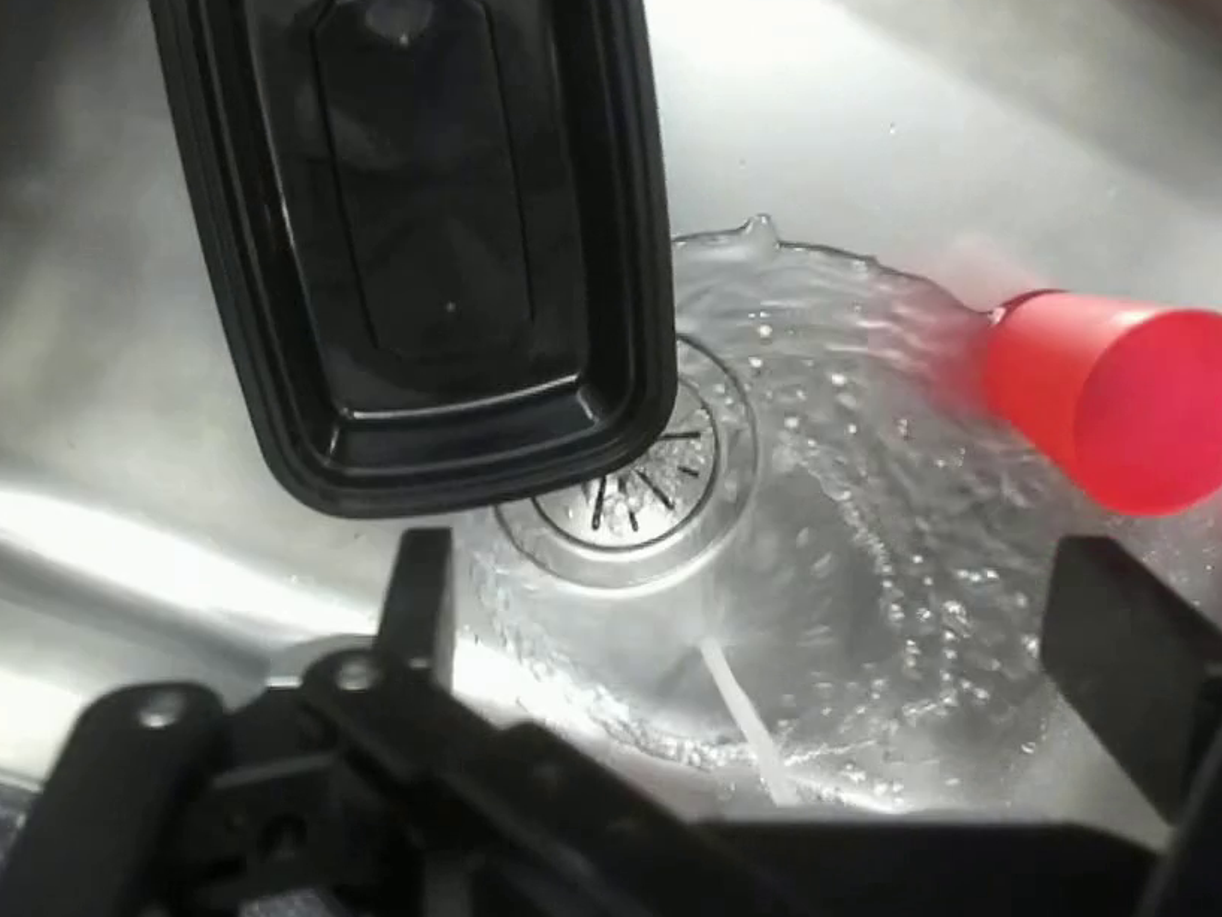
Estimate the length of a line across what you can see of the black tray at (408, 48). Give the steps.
True size ≈ 15.2 cm
Edges: (198, 218), (659, 152)
Size in pixels = √((659 − 198)² + (218 − 152)²) = 466 px
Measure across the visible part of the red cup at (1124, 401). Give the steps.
True size ≈ 7.3 cm
Edges: (1110, 508), (1137, 304)
Size in pixels = √((1137 − 1110)² + (508 − 304)²) = 206 px
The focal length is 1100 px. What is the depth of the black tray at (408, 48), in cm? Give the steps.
Distance from the camera = focal length × true size ÷ size in pixels = 1100 × 15.2 ÷ 466 = 35.9 cm
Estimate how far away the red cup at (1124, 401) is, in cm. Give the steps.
Distance from the camera = focal length × true size ÷ size in pixels = 1100 × 7.3 ÷ 206 = 39.0 cm
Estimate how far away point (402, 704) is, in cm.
11.1
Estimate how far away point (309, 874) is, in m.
0.116
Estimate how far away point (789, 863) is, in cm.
9.0
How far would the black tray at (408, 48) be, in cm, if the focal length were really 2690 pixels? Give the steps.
Distance from the camera = focal length × true size ÷ size in pixels = 2690 × 15.2 ÷ 466 = 87.7 cm
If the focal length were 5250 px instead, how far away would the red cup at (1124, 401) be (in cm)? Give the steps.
Distance from the camera = focal length × true size ÷ size in pixels = 5250 × 7.3 ÷ 206 = 186.0 cm
